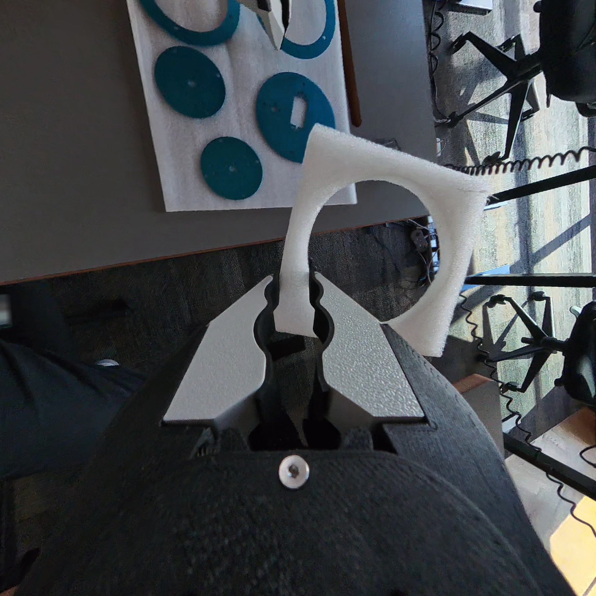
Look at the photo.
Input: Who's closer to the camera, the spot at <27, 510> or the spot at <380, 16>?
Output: The spot at <380, 16>
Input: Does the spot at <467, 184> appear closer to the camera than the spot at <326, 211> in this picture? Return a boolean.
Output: True
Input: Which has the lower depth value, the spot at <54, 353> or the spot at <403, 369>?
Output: The spot at <403, 369>
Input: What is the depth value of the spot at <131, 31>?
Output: Approx. 11.2 in
